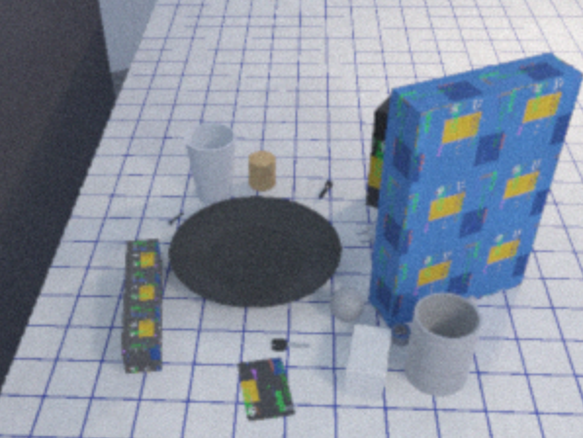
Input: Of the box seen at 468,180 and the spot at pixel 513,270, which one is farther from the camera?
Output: spot at pixel 513,270
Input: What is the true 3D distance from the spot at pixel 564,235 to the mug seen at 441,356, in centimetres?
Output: 36.7
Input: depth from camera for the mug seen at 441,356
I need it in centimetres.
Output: 78.2
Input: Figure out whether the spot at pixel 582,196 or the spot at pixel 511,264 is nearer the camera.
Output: spot at pixel 511,264
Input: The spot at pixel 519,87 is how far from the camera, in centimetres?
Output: 76.0
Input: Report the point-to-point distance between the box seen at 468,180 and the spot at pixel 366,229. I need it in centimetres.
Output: 25.8
